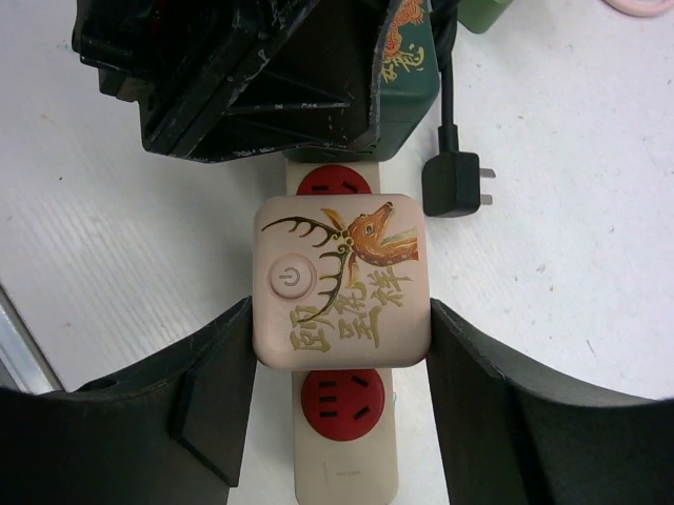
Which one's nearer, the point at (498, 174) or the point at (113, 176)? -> It looks like the point at (113, 176) is nearer.
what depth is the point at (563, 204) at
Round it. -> Roughly 11 in.
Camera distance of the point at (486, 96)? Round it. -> 11 in.
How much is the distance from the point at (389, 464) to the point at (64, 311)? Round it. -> That's roughly 7 in.
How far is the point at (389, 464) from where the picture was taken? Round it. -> 7 in.
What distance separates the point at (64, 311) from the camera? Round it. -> I'd estimate 8 in.
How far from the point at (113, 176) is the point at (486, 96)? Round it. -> Straight line: 9 in.
